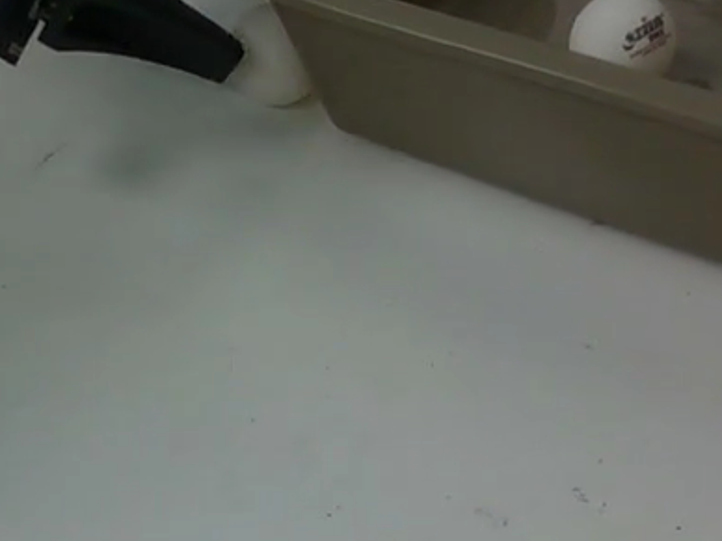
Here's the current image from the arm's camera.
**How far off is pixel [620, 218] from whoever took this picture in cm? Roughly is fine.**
62

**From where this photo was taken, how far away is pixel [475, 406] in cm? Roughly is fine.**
58

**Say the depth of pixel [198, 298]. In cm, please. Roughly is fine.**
63

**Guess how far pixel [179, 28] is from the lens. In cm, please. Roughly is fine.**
67

